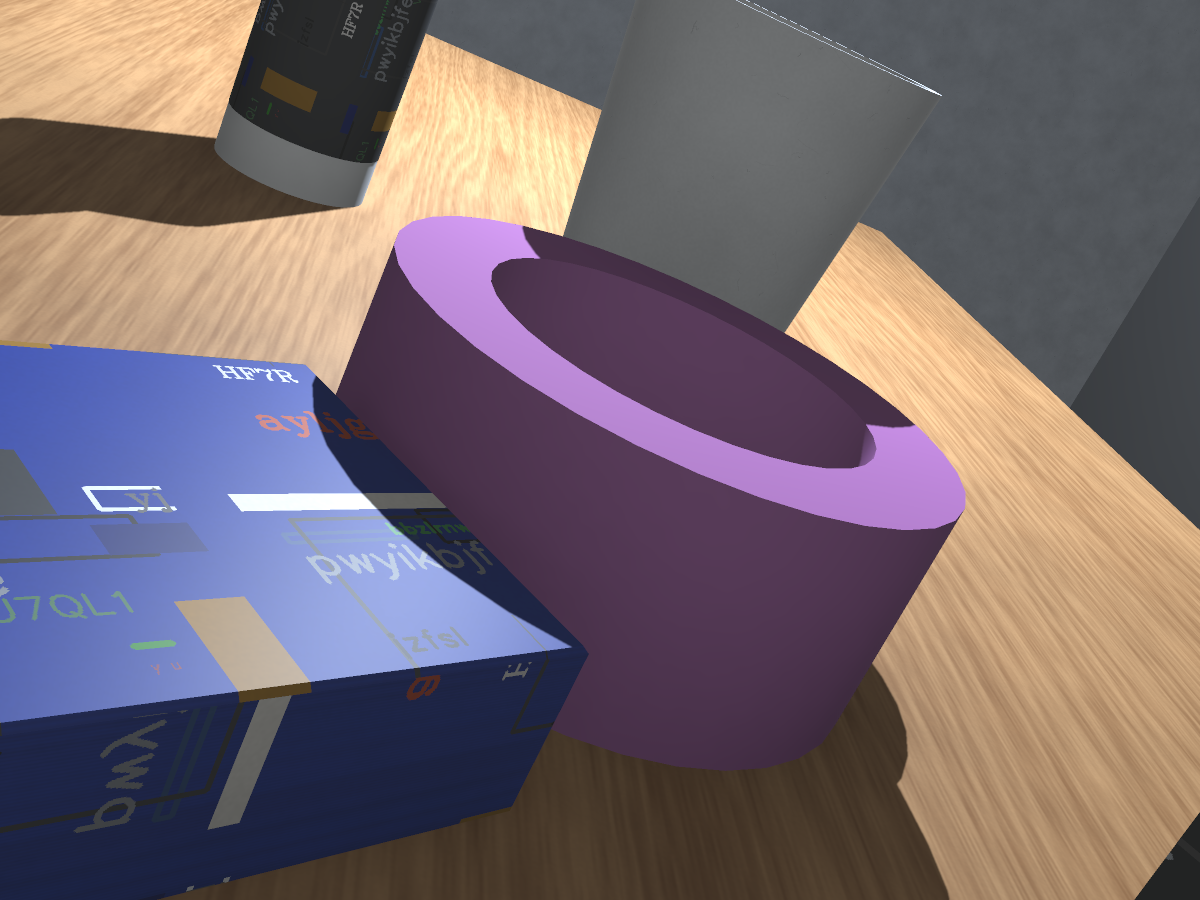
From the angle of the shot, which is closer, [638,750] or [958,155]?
[638,750]

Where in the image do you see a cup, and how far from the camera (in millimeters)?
(740, 151), 293 millimeters

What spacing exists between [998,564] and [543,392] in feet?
0.717

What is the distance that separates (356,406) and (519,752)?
71 millimetres

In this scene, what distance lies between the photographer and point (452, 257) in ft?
0.757

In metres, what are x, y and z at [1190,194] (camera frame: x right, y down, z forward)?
(1.235, -0.534, 2.759)

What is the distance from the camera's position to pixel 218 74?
0.494 m

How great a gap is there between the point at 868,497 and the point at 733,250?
10.9cm

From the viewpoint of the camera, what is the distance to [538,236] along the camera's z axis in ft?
0.889

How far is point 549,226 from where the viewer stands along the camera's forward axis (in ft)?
1.647

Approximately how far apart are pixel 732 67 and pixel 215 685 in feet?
0.656

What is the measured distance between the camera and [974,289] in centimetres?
283.3

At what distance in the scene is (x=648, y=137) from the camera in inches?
11.89

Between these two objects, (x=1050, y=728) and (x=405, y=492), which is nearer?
(x=405, y=492)

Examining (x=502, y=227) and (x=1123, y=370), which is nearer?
(x=502, y=227)

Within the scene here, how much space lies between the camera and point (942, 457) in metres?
0.251

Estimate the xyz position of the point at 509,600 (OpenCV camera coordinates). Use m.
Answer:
(-0.012, 0.020, 0.173)

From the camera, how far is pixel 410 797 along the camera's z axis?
163mm
